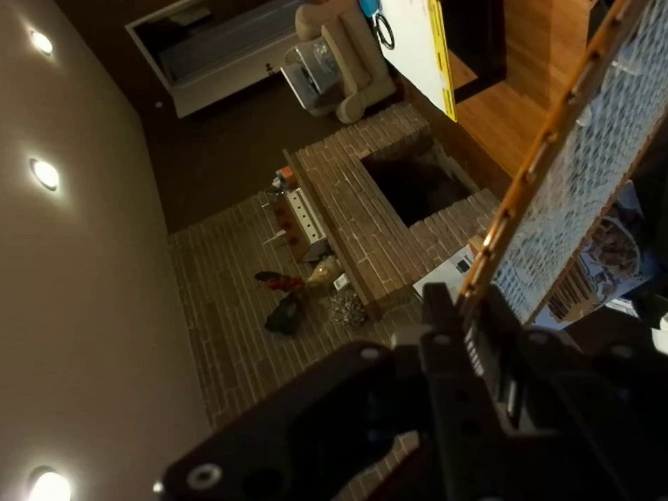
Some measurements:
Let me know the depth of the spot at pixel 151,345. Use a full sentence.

The camera sees the spot at pixel 151,345 at a depth of 314.7 cm.

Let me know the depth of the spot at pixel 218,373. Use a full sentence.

The camera sees the spot at pixel 218,373 at a depth of 360.6 cm.

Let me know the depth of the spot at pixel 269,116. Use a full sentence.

The camera sees the spot at pixel 269,116 at a depth of 488.7 cm.

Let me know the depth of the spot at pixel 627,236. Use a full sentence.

The camera sees the spot at pixel 627,236 at a depth of 88.5 cm.

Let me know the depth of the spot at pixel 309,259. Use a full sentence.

The camera sees the spot at pixel 309,259 at a depth of 379.7 cm.

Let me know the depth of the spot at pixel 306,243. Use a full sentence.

The camera sees the spot at pixel 306,243 at a depth of 386.5 cm.

